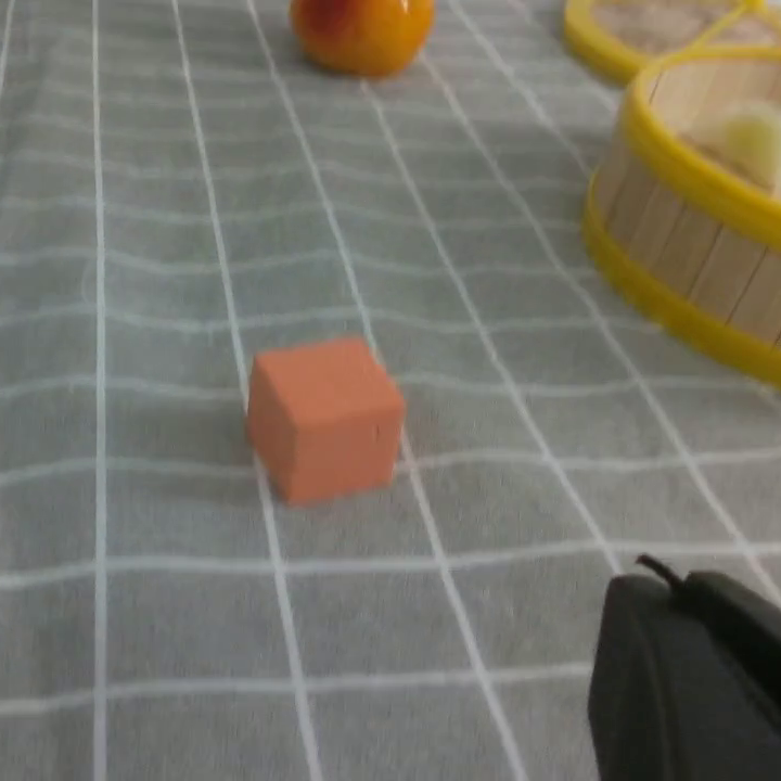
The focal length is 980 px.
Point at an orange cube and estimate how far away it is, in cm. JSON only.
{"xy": [328, 408], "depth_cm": 27.3}
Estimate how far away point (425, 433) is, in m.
0.326
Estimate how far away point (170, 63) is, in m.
0.535
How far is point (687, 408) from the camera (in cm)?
35.6
